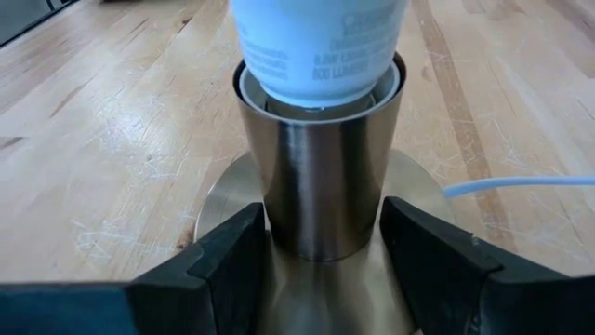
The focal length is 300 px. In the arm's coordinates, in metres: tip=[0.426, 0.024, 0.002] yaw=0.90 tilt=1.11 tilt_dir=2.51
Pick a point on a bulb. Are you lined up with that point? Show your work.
Bulb: at (319, 43)
Going straight down, the gripper lands at: (325, 237)
Offset right in the picture ≈ 0.000 m
Offset up in the picture ≈ -0.008 m (measured parallel to the ground, though from here the point appears above the landing spot)
Picture right, in the arm's axes = (cos(yaw), sin(yaw)) = (cos(0.90), sin(0.90)) = (0.622, 0.783)
Picture up, in the arm's axes = (-sin(yaw), cos(yaw)) = (-0.783, 0.622)
Move = offset right * picture right + offset up * picture up = 0.000 * (0.622, 0.783) + (-0.008) * (-0.783, 0.622) = (0.006, -0.005) m
Target = tip + move = (0.426, 0.024) + (0.006, -0.005) = (0.432, 0.019) m
Length of the move = sqrt(0.006^2 + (-0.005)^2) = 0.008 m
Lined up (within 0.02 m)? 0.008 < 0.02, so yes
